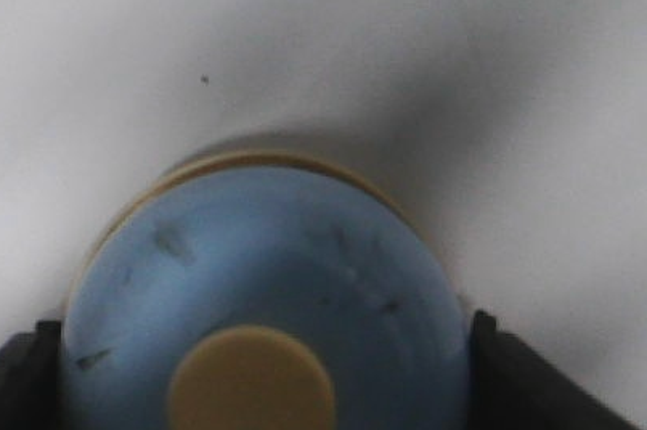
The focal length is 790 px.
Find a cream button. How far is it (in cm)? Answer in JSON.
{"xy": [249, 411], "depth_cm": 9.1}
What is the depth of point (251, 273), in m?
0.095
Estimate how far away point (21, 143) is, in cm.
13.5
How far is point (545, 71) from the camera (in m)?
0.131
